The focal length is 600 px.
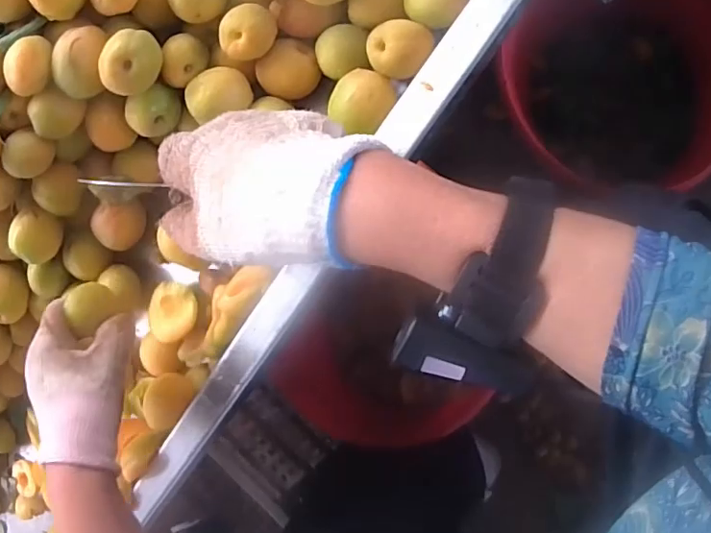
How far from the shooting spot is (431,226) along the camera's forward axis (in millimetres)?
238

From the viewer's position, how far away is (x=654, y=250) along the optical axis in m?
0.229

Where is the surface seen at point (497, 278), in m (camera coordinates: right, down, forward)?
(0.057, 0.005, 0.237)

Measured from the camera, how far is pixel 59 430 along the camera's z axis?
0.317 meters

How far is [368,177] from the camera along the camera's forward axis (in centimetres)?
24.7

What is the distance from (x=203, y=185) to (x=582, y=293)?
17.5cm

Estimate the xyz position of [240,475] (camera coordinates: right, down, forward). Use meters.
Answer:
(-0.124, 0.230, 0.616)

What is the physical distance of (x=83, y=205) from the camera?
442mm

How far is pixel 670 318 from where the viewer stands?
219mm

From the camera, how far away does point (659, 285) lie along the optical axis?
0.729 ft

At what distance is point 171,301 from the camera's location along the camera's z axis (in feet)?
1.454

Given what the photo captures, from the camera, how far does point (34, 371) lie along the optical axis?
1.122 feet

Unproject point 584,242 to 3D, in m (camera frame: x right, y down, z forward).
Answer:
(0.096, -0.009, 0.235)
